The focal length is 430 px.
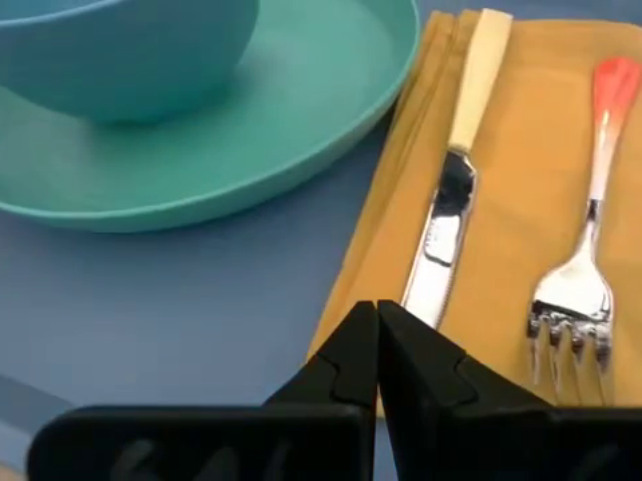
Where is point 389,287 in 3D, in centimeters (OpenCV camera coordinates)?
(2.5, 1.7, 15.6)

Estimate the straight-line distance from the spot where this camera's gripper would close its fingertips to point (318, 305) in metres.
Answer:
0.060

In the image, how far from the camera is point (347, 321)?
91mm

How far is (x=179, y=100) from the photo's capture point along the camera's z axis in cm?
20.5

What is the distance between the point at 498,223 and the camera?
172 mm

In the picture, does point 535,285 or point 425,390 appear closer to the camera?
point 425,390

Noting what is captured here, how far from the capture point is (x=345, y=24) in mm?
253

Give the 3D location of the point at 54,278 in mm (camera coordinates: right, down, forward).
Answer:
(-115, 16, 188)

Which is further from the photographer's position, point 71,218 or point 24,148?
point 24,148

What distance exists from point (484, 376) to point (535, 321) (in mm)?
90

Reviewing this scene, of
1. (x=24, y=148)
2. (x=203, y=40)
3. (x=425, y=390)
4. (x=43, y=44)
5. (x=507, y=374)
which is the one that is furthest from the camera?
(x=24, y=148)

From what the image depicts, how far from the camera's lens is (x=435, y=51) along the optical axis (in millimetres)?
240

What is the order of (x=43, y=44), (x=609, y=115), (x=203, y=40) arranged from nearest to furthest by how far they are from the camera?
(x=43, y=44)
(x=203, y=40)
(x=609, y=115)

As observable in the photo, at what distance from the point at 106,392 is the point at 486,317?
0.135 m

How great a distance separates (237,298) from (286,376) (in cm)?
3.9

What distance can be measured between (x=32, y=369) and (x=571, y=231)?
0.211 meters

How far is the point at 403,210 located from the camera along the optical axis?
0.588 feet

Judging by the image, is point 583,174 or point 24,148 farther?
point 24,148

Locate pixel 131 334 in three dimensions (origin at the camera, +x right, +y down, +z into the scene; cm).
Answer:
(-7.3, 3.6, 16.8)

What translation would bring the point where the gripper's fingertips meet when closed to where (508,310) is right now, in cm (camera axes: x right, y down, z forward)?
(5.2, 0.5, 3.8)

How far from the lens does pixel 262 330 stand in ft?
0.536

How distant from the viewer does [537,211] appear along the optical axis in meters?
0.174

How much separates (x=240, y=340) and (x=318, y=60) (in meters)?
0.164

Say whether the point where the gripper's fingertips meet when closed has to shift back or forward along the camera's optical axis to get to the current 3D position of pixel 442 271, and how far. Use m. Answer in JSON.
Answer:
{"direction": "forward", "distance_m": 0.050}

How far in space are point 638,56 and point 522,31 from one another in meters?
0.061

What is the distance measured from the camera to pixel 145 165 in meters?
0.215

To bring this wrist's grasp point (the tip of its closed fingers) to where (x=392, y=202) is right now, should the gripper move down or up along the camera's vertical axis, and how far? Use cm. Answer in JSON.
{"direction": "up", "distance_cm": 3.5}
